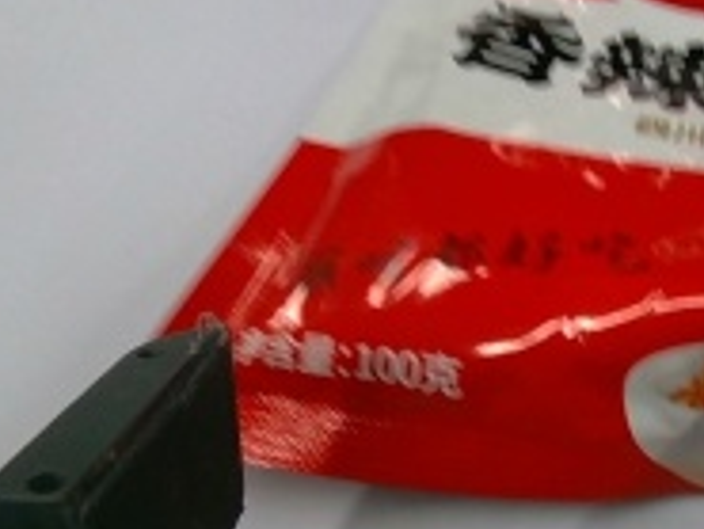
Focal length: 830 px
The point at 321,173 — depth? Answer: approx. 161 mm
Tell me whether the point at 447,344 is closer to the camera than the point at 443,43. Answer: yep
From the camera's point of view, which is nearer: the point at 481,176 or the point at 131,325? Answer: the point at 481,176
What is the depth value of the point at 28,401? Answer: approx. 154 mm
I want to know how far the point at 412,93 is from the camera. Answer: approx. 165 mm
